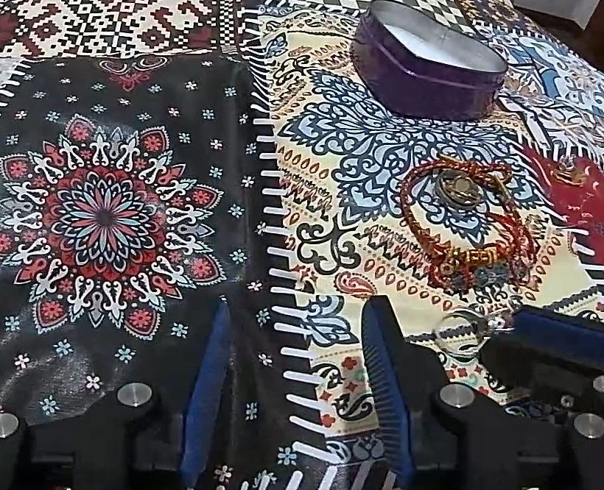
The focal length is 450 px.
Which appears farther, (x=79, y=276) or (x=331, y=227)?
(x=331, y=227)

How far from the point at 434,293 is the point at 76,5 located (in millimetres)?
307

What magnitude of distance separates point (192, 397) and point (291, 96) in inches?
7.36

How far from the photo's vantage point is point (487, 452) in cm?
6.6

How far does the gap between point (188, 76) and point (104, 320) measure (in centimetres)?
14.1

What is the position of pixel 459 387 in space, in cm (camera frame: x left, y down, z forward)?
(-3.1, 2.9, 8.3)

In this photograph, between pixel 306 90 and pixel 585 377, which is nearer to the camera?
pixel 585 377

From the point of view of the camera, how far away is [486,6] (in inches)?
16.12

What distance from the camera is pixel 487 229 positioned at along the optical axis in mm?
188

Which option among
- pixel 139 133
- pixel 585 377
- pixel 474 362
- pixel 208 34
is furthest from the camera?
pixel 208 34

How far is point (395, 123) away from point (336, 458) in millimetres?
171

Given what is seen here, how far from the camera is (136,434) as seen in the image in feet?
0.241

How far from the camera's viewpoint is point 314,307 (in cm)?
17.0

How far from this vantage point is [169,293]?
0.176m

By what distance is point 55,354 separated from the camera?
0.473 feet

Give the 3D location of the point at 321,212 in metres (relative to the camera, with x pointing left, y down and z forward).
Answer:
(-0.008, -0.014, 0.191)

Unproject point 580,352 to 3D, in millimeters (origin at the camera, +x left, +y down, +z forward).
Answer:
(-97, 40, 134)

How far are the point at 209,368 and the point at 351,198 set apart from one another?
4.59 inches

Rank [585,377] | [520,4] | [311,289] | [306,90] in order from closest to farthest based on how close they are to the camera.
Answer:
1. [585,377]
2. [311,289]
3. [306,90]
4. [520,4]

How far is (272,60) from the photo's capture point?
0.267 meters

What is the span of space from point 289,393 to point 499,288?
9.7cm

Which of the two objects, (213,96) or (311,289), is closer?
(311,289)

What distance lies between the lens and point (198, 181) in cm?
20.8
